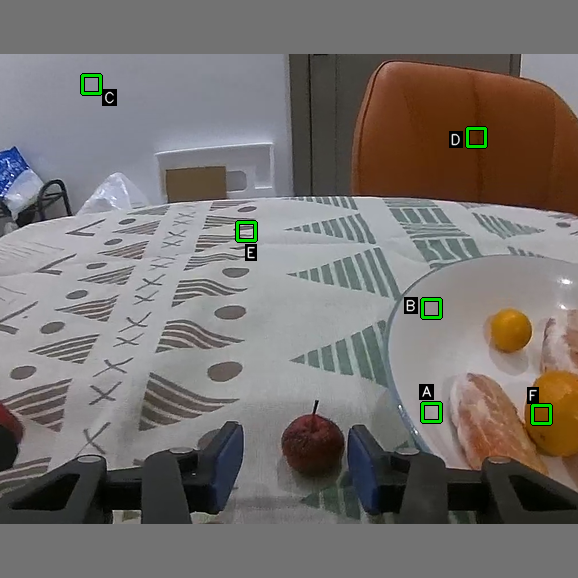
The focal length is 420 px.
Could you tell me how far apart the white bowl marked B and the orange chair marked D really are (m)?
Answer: 0.558
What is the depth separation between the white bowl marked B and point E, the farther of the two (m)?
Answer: 0.161
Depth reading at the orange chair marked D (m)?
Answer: 0.633
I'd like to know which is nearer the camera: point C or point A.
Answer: point A
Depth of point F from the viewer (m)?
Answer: 0.147
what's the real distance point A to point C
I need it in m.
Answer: 1.778
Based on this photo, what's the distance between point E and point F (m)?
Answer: 0.282
